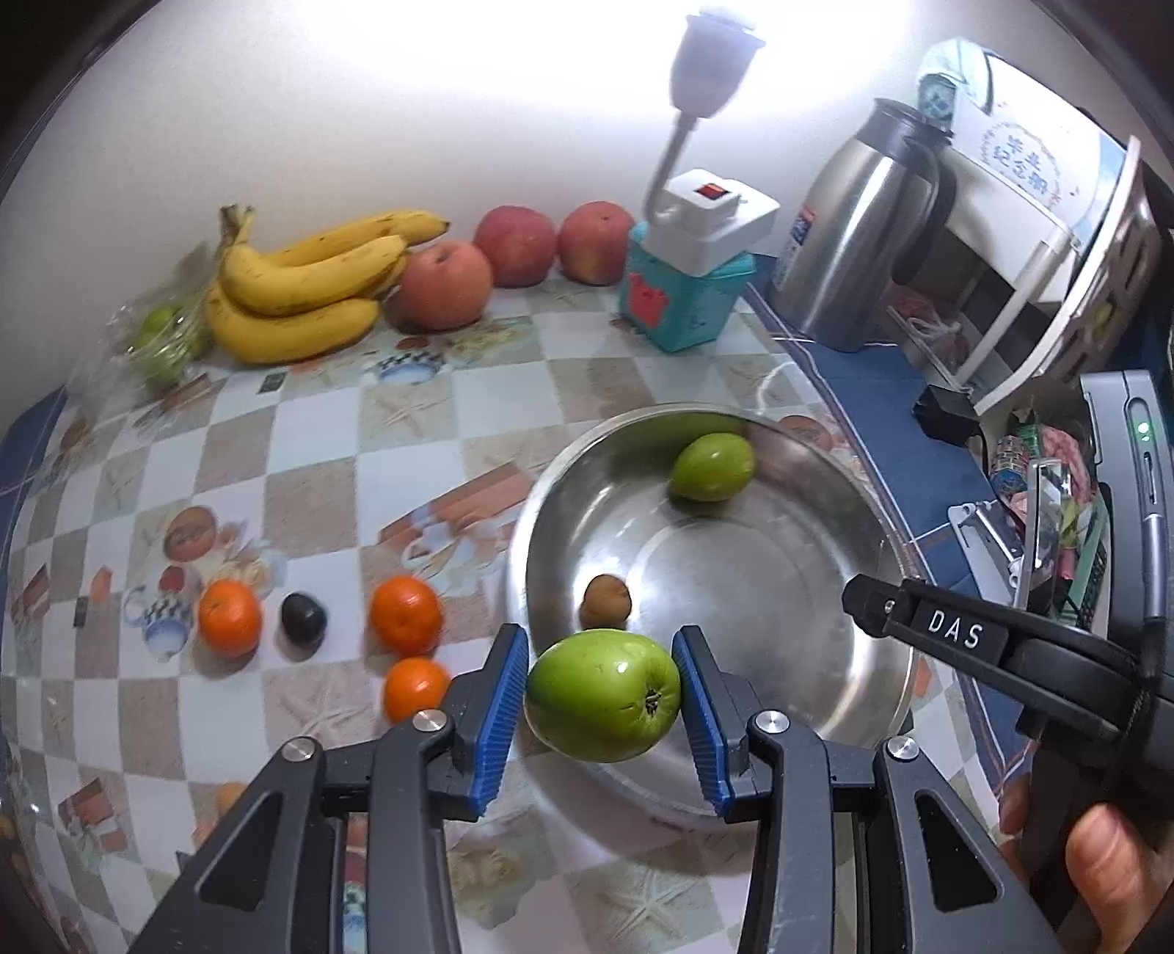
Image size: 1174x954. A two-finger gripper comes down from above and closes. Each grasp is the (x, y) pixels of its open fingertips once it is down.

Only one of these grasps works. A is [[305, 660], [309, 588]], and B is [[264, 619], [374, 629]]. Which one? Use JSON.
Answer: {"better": "A", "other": "blocked"}

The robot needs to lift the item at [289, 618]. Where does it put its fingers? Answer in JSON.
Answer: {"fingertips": [[287, 663], [330, 585]]}

